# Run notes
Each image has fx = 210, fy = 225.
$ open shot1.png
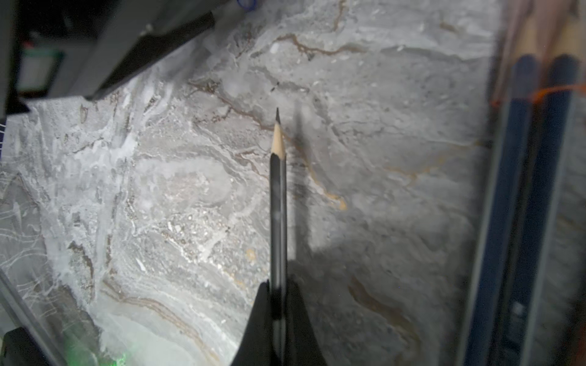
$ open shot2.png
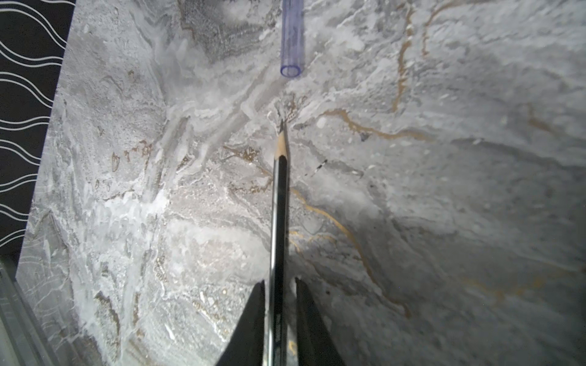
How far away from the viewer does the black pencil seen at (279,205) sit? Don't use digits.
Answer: ten centimetres
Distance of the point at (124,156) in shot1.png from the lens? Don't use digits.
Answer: fifteen centimetres
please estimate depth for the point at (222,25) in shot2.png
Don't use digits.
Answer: thirteen centimetres
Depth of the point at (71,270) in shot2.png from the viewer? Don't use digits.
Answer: nineteen centimetres
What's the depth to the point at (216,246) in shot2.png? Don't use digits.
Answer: twelve centimetres
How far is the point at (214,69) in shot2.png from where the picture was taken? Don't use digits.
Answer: thirteen centimetres
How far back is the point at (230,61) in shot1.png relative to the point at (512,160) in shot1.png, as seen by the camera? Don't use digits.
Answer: five centimetres
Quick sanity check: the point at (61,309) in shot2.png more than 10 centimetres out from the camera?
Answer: yep
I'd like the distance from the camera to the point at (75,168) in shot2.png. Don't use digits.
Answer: twenty centimetres
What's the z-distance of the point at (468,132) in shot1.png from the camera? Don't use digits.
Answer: seven centimetres
